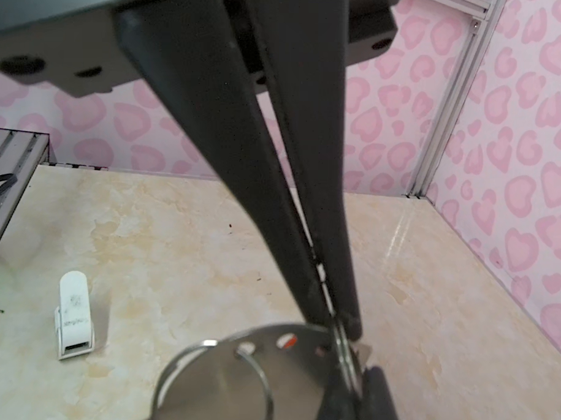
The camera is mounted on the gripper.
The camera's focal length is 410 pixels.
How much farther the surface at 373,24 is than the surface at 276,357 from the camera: 30 mm.
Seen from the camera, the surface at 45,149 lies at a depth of 718 mm.
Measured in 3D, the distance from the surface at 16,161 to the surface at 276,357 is 685 mm.
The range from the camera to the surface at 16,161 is 664 mm.
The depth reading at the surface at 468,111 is 806 mm.
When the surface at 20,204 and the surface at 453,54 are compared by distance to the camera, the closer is the surface at 20,204.
